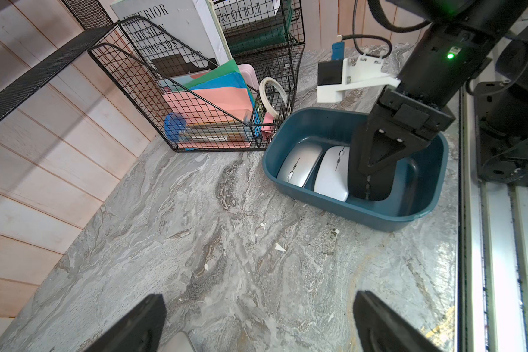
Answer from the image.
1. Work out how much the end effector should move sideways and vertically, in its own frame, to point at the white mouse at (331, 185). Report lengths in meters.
0.118 right; 0.061 down
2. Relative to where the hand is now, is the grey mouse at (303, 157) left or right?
right
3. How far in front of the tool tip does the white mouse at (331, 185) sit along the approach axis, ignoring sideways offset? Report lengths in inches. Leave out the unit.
9.1
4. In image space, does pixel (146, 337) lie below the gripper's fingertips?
yes
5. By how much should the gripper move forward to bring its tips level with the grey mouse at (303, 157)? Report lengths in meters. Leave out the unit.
0.290
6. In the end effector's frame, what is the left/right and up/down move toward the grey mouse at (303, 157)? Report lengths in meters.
0.081 right; 0.038 down
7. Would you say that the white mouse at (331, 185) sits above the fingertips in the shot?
yes
